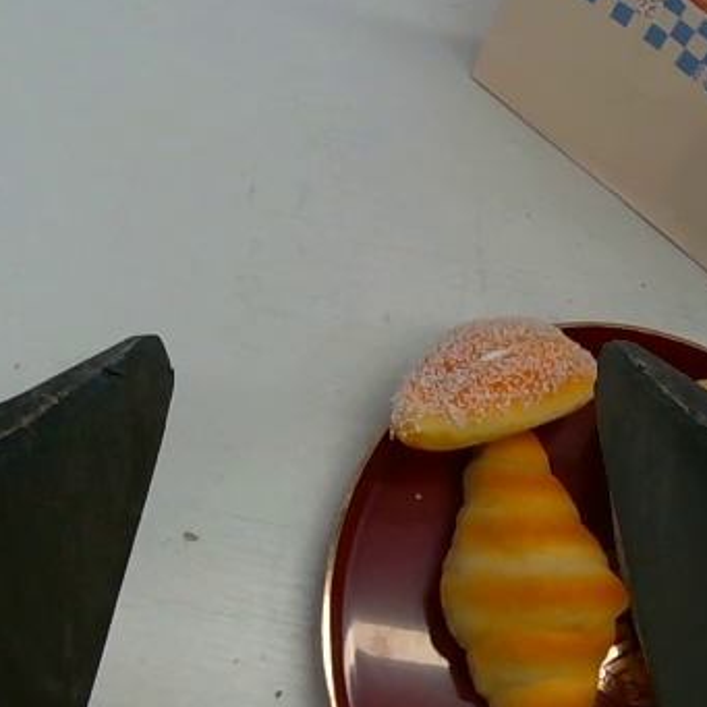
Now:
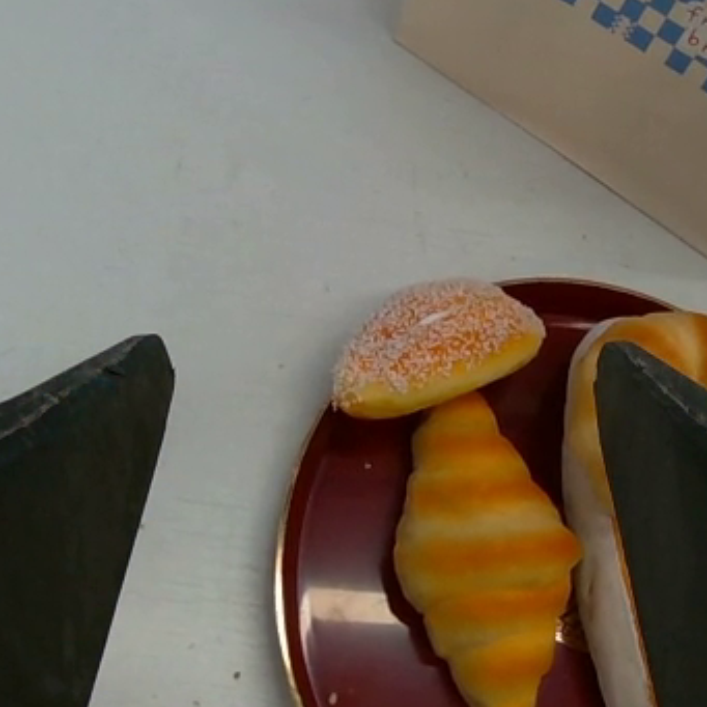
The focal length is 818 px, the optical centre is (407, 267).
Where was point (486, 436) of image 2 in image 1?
[537, 476]
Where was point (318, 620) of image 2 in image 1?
[362, 650]
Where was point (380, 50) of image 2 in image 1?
[452, 89]
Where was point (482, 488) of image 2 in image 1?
[533, 528]
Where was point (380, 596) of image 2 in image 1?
[423, 627]
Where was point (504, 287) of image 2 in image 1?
[564, 329]
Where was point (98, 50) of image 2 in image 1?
[183, 74]
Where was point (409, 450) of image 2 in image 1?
[460, 484]
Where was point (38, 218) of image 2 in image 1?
[116, 231]
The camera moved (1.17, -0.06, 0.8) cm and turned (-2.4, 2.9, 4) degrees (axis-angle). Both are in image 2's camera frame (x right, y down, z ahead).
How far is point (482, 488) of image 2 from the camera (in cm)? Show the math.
In image 1: (533, 528)
Lens distortion: small
Without the rotation = (533, 528) rotated by (2.4, -2.9, -4) degrees = (506, 481)
Disparity in x = 506 − 482 = 24 px
Pixels from centre = 506 − 407 = 99 px
Depth = (focal length × move right − pixels from centre × move ahead) / disparity = (818 × 1.17 − 99 × 0.8) / 24 = (957.06 − 79.2) / 24 = 877.86 / 24 = 36.6 cm
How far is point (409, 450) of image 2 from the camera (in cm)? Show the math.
In image 1: (460, 484)
Lens distortion: small
Without the rotation = (460, 484) rotated by (2.4, -2.9, -4) degrees = (432, 445)
Disparity in x = 432 − 409 = 23 px
Pixels from centre = 432 − 407 = 25 px
Depth = (focal length × move right − pixels from centre × move ahead) / disparity = (818 × 1.17 − 25 × 0.8) / 23 = (957.06 − 20) / 23 = 937.06 / 23 = 40.7 cm
